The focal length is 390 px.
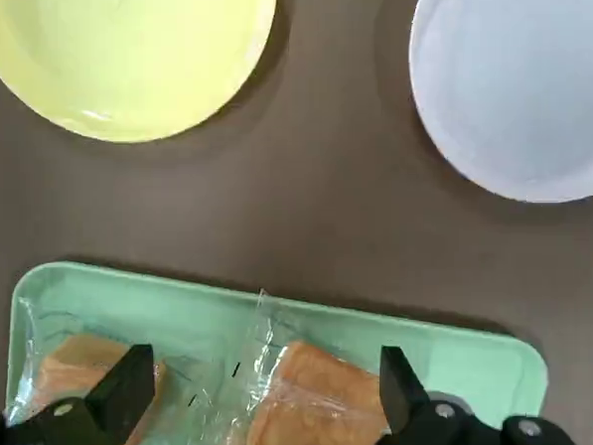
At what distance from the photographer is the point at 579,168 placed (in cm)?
25.1

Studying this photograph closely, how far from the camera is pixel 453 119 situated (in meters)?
0.244

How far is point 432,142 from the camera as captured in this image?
0.842 feet

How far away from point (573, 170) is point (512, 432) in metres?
0.224

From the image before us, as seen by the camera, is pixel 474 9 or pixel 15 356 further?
pixel 15 356

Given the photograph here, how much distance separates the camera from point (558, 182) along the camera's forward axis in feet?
0.822

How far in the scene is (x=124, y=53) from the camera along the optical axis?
0.787 ft

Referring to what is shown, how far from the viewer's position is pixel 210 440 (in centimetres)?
28.4

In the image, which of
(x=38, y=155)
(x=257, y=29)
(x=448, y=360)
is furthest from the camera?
(x=448, y=360)

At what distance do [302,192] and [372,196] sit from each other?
0.048m

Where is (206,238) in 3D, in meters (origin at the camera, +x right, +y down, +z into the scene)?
(-0.062, 0.011, 0.263)

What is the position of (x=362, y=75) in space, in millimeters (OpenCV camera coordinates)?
(42, -94, 249)

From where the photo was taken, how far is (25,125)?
0.818 ft

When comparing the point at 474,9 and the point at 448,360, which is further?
the point at 448,360

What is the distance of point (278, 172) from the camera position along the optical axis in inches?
10.12

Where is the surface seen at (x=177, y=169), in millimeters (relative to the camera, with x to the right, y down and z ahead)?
(-79, -35, 256)

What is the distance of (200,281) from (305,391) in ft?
0.336

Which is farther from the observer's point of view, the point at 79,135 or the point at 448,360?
the point at 448,360

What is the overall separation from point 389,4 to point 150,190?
0.640ft

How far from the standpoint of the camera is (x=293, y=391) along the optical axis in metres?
0.223

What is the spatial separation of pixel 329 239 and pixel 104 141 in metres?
0.163

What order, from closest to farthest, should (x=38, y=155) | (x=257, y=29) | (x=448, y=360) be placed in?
(x=257, y=29), (x=38, y=155), (x=448, y=360)

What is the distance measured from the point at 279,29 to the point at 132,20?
9.2cm
